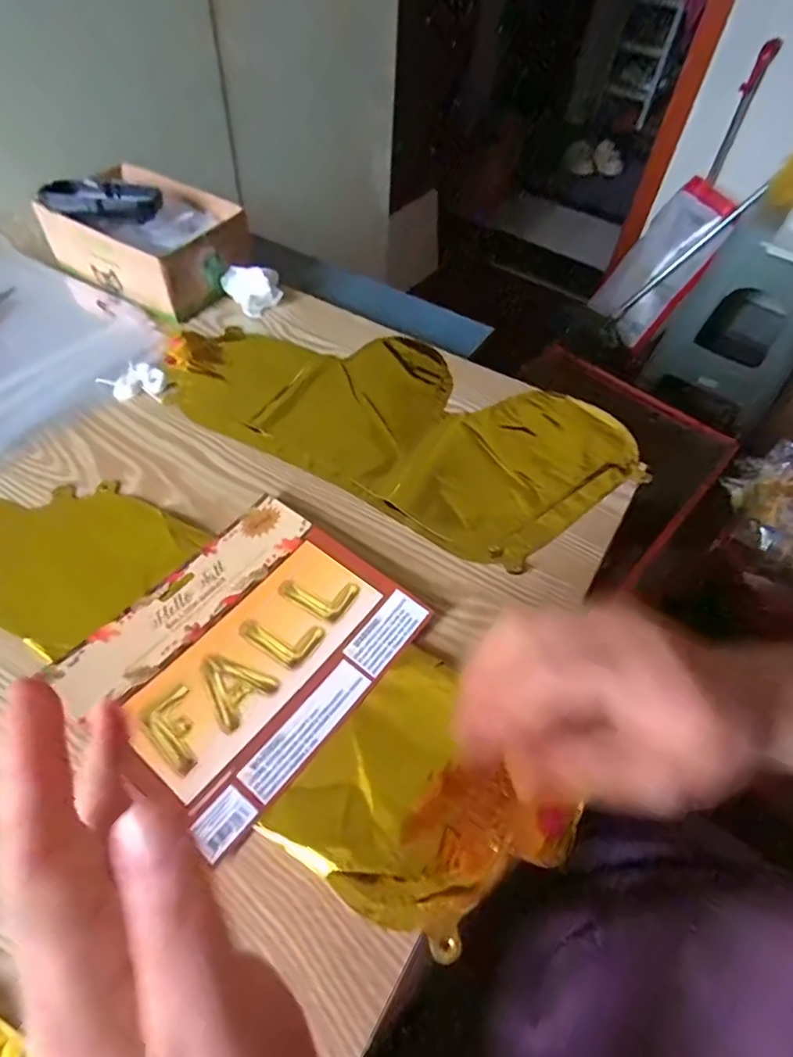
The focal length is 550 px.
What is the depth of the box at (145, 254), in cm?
58.5
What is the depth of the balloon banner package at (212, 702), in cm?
35.8
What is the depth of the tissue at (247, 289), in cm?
58.8
